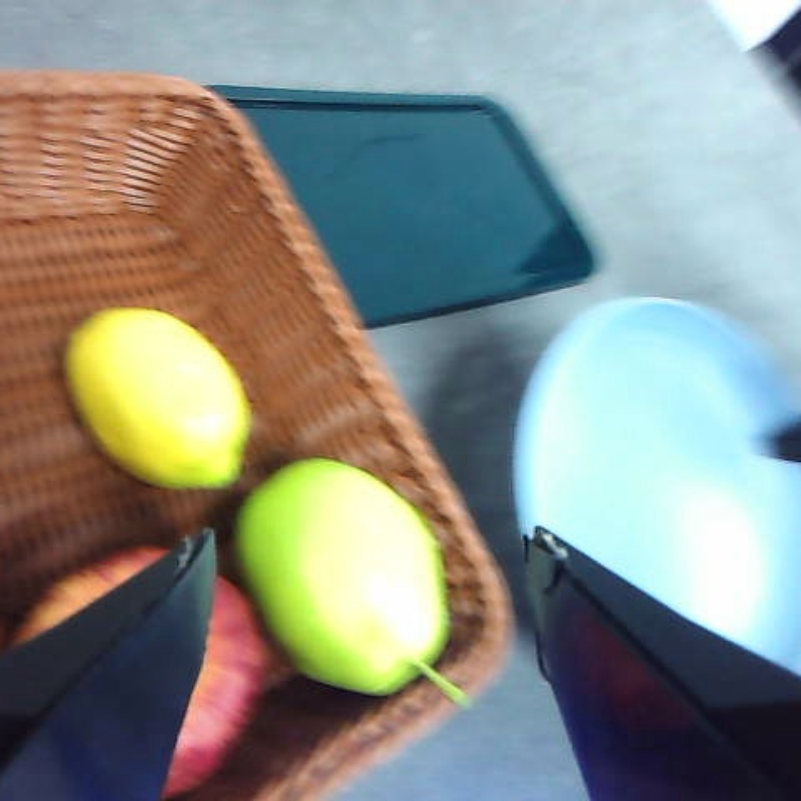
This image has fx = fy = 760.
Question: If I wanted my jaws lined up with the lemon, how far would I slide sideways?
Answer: Left 79 mm

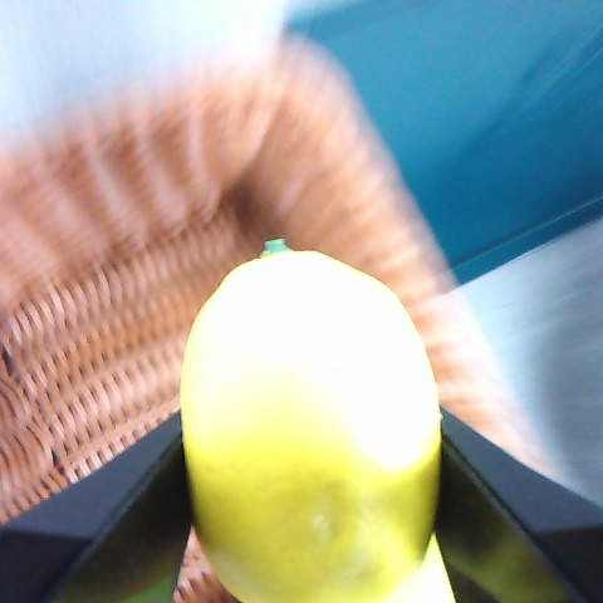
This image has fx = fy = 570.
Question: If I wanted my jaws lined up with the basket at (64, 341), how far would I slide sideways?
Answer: Left 107 mm

